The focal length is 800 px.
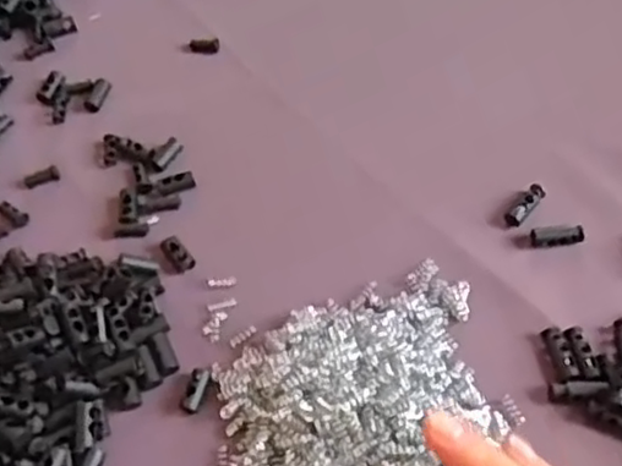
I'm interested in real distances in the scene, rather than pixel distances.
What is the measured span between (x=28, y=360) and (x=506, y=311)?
0.690 feet

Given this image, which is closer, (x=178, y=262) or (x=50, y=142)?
(x=178, y=262)

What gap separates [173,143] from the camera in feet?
1.356

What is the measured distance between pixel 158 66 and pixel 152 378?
7.33 inches

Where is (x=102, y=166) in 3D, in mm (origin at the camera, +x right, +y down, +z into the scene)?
(-108, -34, 411)

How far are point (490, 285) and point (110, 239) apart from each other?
18.2 centimetres

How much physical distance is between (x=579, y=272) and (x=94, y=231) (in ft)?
0.766

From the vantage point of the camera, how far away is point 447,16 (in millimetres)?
488

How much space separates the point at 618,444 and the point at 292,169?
7.93 inches

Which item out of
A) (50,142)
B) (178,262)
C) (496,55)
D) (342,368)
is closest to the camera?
(342,368)

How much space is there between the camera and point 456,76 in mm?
461

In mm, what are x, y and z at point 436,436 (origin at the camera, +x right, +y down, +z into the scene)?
(45, 74, 289)

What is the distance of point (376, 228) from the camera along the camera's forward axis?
396 mm

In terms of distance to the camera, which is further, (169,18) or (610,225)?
(169,18)

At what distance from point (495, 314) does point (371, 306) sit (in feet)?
0.187

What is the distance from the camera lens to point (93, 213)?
15.57 inches

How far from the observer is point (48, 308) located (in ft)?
1.131

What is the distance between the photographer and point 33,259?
0.379 m

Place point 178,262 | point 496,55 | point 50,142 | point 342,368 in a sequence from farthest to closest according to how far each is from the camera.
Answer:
1. point 496,55
2. point 50,142
3. point 178,262
4. point 342,368

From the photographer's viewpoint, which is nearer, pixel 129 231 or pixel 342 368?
pixel 342 368

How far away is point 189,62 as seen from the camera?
0.448 meters

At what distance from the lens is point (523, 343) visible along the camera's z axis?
0.359m

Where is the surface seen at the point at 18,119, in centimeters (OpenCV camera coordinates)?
(-15.7, -6.1, 42.8)
